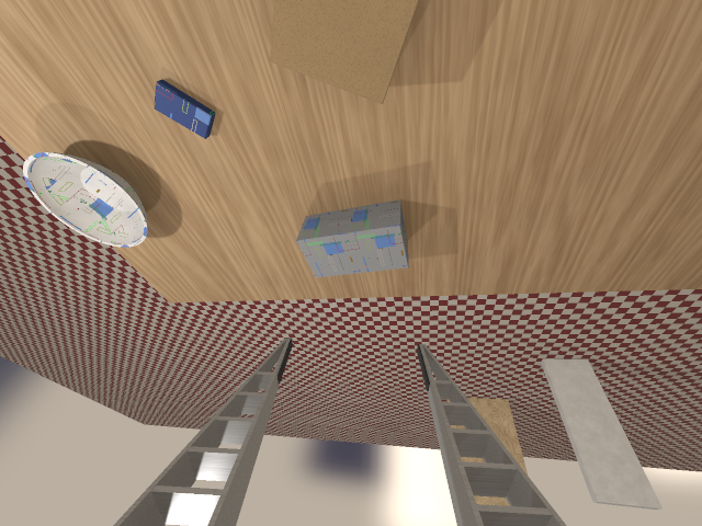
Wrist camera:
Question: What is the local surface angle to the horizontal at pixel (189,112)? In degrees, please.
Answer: 0 deg

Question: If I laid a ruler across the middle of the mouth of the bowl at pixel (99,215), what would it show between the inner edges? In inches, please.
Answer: 5 in

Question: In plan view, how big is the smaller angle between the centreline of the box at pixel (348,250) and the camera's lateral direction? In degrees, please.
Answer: 16 deg

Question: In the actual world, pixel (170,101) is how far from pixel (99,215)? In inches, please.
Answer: 9 in

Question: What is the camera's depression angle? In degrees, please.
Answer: 45 deg

